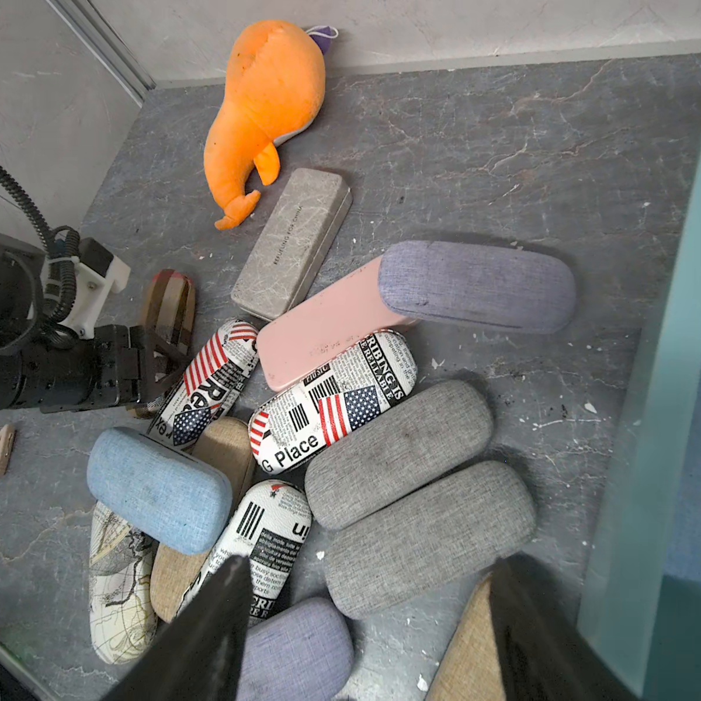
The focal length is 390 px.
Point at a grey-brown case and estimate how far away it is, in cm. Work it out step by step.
Pixel: (288, 254)
Edges: (257, 315), (329, 172)
Span in the image = √((329 - 257)² + (315 - 172)²) = 160 px
Physical span ≈ 16.4 cm
Depth = focal length · physical span / span in the image = 390 · 16.4 / 160 = 40.0 cm
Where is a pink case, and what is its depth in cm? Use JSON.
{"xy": [315, 332], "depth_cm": 36.7}
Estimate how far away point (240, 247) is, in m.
0.477
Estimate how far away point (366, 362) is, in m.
0.325
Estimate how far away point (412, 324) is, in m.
0.363
